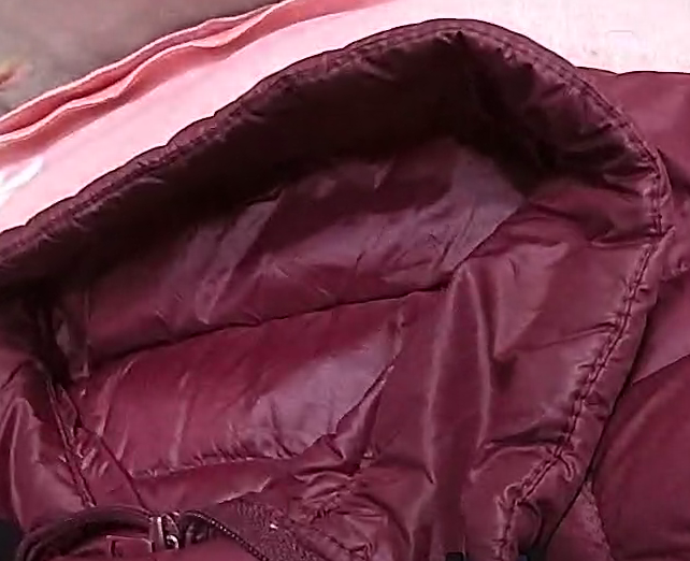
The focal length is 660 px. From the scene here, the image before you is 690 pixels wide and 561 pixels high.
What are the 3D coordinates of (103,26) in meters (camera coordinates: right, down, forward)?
(-0.180, -0.186, 0.436)

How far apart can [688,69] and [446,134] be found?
12.2cm

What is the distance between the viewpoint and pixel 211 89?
38.3 centimetres

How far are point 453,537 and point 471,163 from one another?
0.10 m

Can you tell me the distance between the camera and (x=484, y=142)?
0.17 metres

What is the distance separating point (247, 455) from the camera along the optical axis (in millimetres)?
163

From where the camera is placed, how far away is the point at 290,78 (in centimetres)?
16.4

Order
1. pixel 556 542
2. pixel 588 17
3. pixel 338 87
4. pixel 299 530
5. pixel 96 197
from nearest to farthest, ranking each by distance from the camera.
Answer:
1. pixel 556 542
2. pixel 299 530
3. pixel 338 87
4. pixel 96 197
5. pixel 588 17

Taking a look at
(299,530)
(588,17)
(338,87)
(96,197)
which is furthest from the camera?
(588,17)

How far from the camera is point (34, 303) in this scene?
22.8 centimetres

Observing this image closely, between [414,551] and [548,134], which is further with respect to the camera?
[548,134]

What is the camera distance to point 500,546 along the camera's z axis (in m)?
0.10

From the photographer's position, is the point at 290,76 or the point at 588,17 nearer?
the point at 290,76

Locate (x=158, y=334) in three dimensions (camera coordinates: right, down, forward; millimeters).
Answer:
(-61, 15, 210)

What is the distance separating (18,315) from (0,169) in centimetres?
34.4

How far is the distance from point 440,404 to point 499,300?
0.03 metres

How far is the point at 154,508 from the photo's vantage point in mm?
161

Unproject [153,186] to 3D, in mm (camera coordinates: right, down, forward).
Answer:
(-57, -29, 189)

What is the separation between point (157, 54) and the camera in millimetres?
447

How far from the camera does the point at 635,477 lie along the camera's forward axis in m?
0.10

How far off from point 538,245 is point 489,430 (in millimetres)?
43

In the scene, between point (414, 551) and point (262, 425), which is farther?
point (262, 425)

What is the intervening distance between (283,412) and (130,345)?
0.255ft
